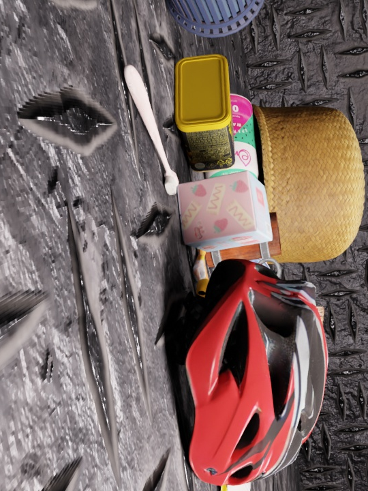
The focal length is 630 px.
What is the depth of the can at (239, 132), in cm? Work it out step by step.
Edges: (232, 93), (232, 173)
Real size parallel to the image plane: about 13.5 cm
Apparent size = 173 - 93 = 80 px
Depth = focal length * real size / apparent size = 630 * 13.5 / 80 = 106.3 cm
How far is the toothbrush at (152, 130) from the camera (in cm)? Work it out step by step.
Edges: (129, 64), (175, 194)
Real size parallel to the image plane: about 14.0 cm
Apparent size = sqrt((175 - 129)^2 + (194 - 64)^2) = 138 px
Depth = focal length * real size / apparent size = 630 * 14.0 / 138 = 63.9 cm
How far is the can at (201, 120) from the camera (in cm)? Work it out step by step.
Edges: (198, 55), (206, 171)
Real size parallel to the image plane: about 16.2 cm
Apparent size = sqrt((206 - 198)^2 + (171 - 55)^2) = 116 px
Depth = focal length * real size / apparent size = 630 * 16.2 / 116 = 88.0 cm
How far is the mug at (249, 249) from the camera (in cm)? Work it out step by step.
Edges: (206, 254), (280, 236)
Real size parallel to the image plane: about 11.6 cm
Apparent size = sqrt((280 - 206)^2 + (254 - 236)^2) = 76 px
Depth = focal length * real size / apparent size = 630 * 11.6 / 76 = 96.2 cm
